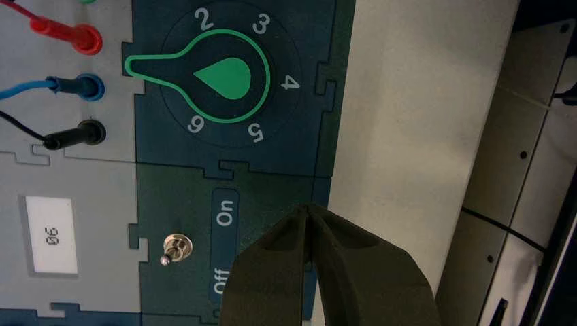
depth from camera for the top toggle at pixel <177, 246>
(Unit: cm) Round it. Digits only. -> 17
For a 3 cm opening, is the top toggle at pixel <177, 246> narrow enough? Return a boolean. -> true
